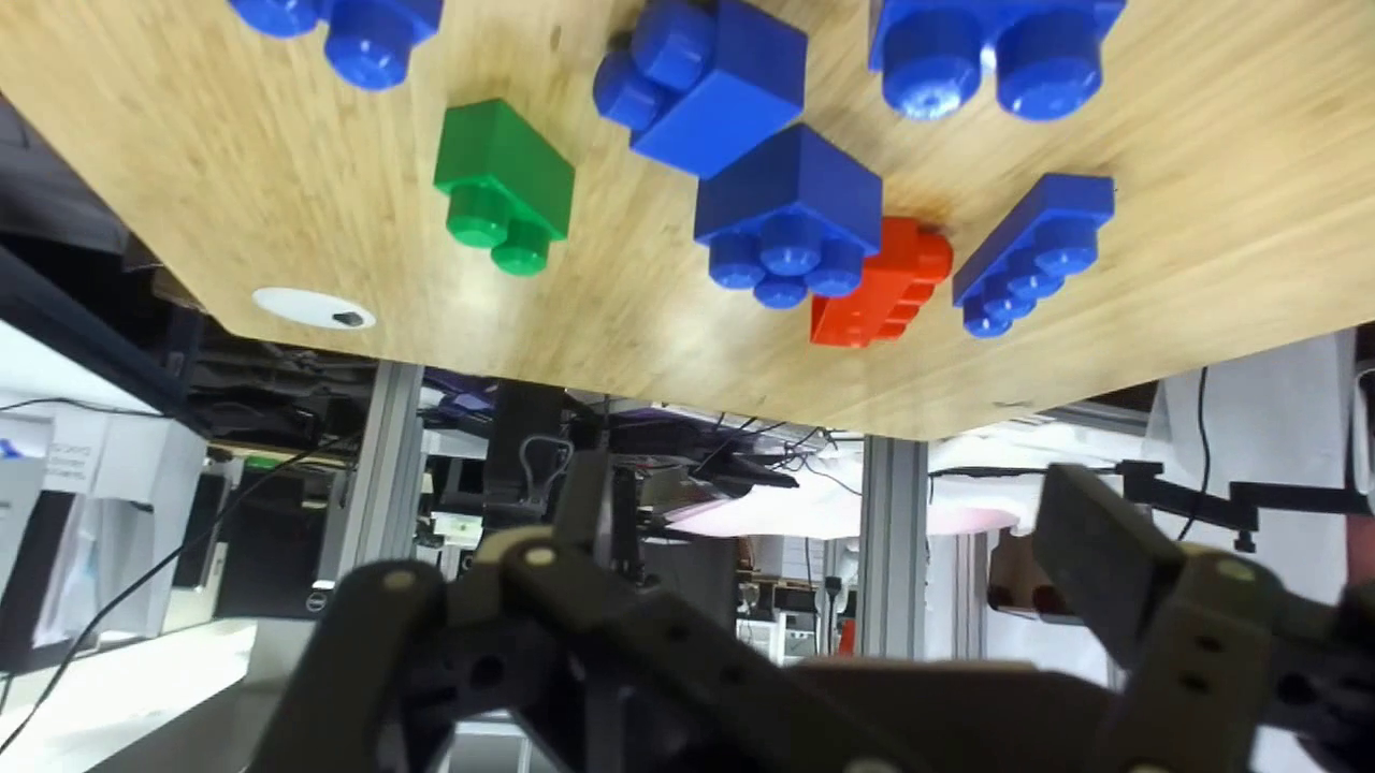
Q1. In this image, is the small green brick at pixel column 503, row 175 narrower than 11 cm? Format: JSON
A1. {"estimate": true}

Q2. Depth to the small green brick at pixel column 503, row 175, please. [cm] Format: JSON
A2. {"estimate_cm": 32.9}

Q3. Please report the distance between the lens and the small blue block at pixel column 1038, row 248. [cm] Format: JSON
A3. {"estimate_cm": 35.7}

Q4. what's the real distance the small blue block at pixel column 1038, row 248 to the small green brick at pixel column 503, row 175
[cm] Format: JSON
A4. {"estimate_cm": 23.9}

